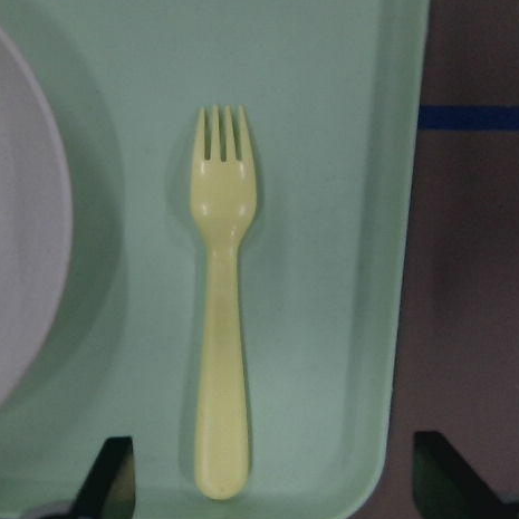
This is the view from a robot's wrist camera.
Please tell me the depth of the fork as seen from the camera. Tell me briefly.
Roughly 19.8 cm.

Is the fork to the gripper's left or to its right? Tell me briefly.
The answer is left.

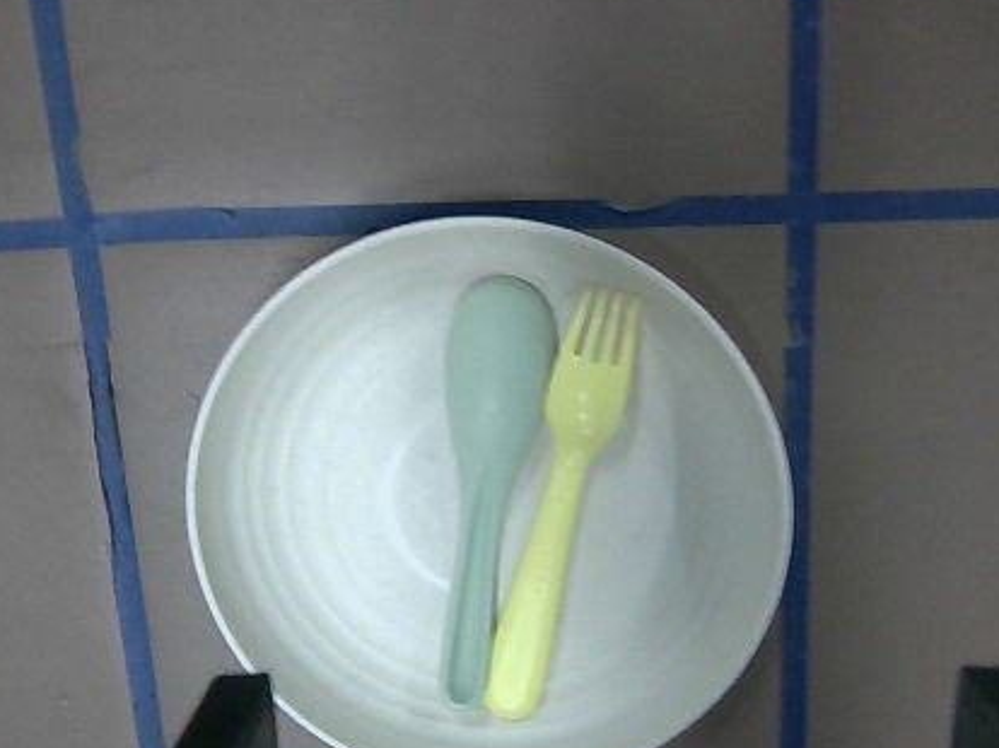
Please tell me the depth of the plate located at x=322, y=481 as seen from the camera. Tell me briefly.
Roughly 39.3 cm.

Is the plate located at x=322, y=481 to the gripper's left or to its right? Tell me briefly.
The answer is left.

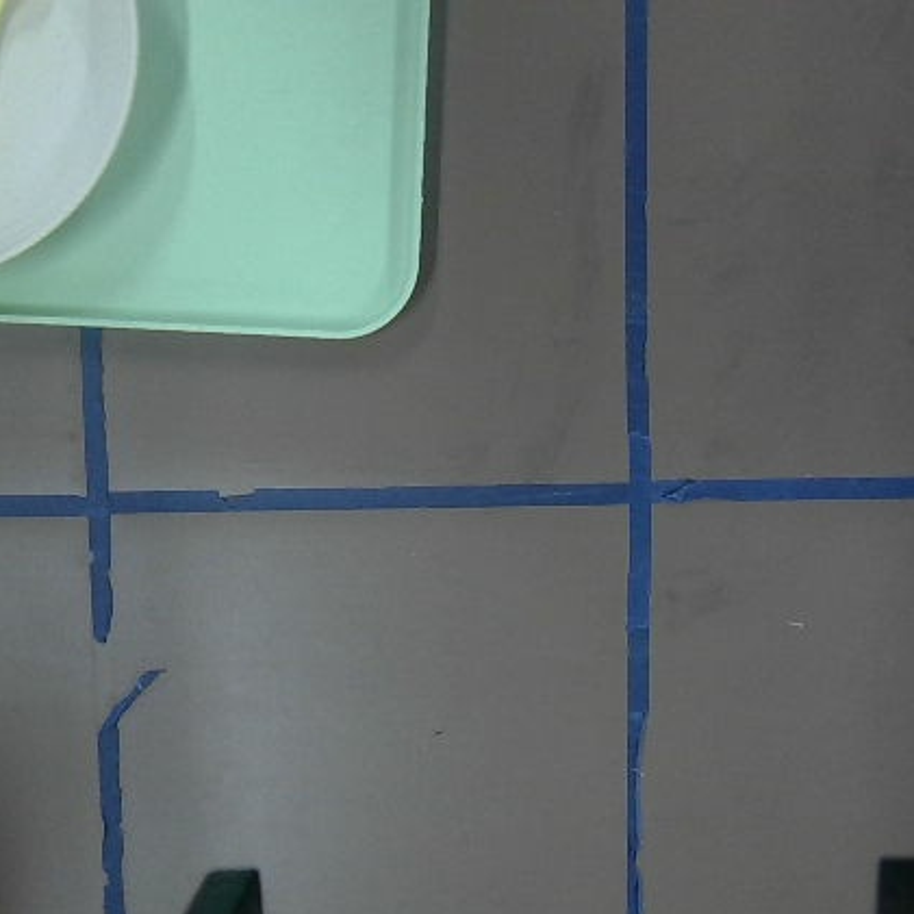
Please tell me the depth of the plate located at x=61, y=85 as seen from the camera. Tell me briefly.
Roughly 43.5 cm.

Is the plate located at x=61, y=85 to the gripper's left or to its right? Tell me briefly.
The answer is left.

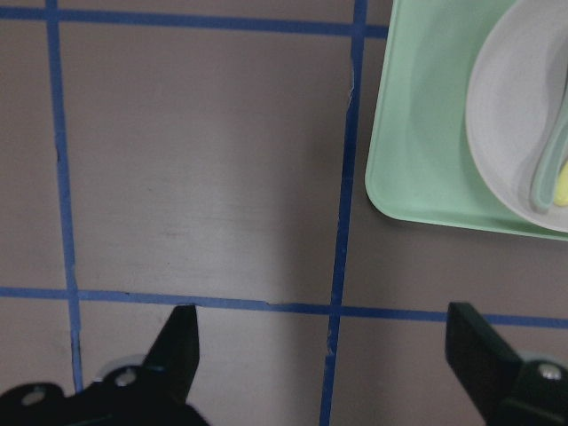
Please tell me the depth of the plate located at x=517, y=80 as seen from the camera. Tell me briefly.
Roughly 33.0 cm.

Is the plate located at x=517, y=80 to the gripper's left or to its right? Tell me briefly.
The answer is right.

